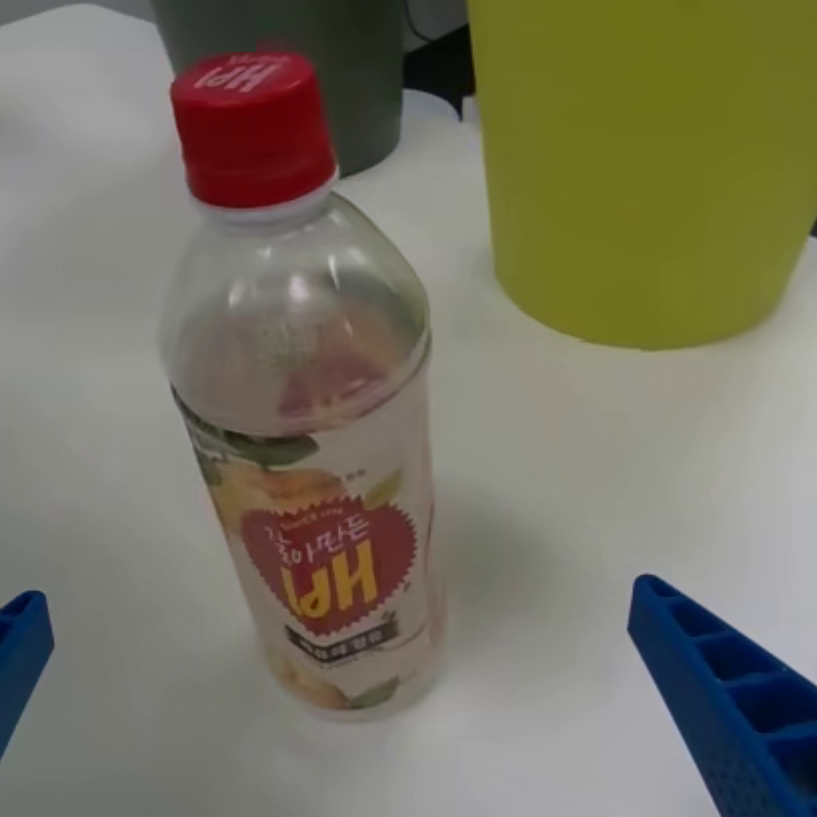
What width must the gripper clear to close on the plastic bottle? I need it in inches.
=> I'd put it at 2.4 in.
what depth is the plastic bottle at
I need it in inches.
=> Depth: 6.8 in.
